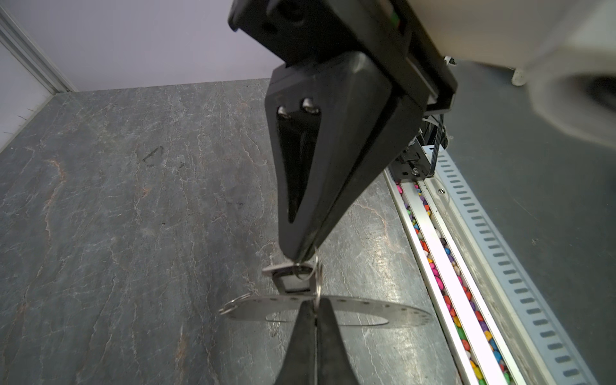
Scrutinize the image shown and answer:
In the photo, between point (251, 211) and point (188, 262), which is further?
point (251, 211)

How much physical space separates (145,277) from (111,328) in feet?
0.185

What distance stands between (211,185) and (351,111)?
350 mm

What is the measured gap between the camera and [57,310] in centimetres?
26.4

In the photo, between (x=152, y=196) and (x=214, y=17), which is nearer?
(x=152, y=196)

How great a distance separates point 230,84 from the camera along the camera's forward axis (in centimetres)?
54.4

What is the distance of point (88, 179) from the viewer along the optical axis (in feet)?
1.234

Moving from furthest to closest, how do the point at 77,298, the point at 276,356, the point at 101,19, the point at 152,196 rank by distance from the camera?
the point at 101,19 → the point at 152,196 → the point at 77,298 → the point at 276,356

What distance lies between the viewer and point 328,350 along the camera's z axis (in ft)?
0.220

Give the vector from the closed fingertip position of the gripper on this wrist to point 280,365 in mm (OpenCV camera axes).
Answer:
(-33, 127, 137)

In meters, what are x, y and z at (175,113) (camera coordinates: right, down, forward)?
(-0.301, -0.160, 0.480)

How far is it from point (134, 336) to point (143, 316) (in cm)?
1.8

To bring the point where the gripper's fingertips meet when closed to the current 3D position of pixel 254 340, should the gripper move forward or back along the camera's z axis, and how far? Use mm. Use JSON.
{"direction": "forward", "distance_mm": 150}

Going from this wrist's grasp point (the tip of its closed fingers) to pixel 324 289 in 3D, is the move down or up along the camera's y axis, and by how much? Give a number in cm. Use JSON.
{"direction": "down", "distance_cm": 6.8}

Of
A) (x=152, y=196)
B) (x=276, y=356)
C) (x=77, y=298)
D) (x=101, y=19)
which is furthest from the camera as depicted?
(x=101, y=19)

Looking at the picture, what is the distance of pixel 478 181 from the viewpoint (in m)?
0.370

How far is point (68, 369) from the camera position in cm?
23.2

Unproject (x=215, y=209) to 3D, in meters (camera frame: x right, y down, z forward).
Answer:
(-0.151, 0.029, 0.342)

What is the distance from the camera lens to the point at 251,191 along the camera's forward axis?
36.0 cm

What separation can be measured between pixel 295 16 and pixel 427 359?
0.310 metres

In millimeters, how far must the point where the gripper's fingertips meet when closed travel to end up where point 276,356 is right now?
191

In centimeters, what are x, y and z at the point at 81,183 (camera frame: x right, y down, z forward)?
(-39.6, -1.1, 37.2)

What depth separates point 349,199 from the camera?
0.087 metres

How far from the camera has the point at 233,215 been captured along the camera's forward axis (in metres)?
0.336

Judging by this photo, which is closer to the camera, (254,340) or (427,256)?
(254,340)

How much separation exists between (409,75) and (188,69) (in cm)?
65.6

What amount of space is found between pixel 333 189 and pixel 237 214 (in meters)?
0.286
